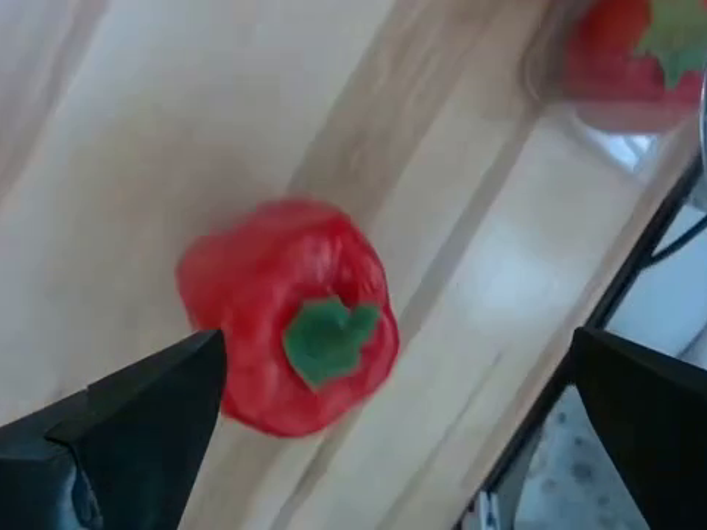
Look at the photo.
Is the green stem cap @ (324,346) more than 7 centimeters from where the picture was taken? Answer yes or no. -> yes
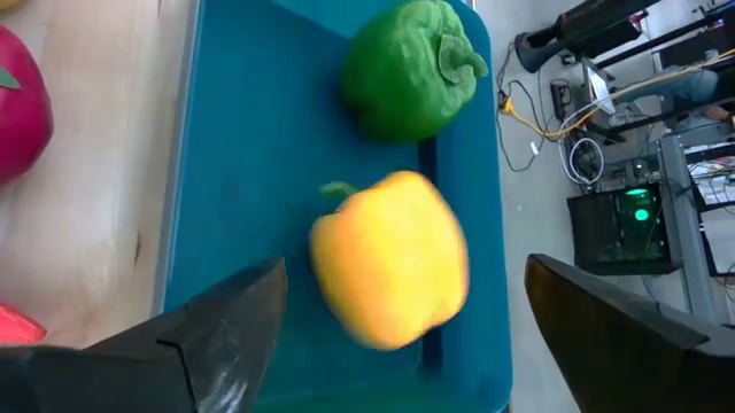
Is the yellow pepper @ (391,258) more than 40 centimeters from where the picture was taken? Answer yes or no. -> no
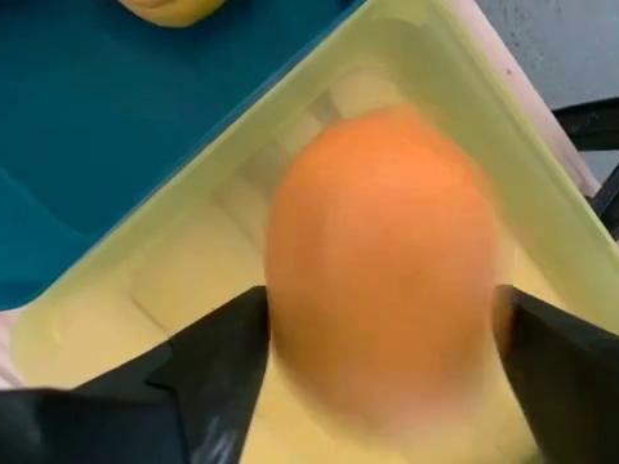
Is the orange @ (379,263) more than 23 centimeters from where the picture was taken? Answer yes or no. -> no
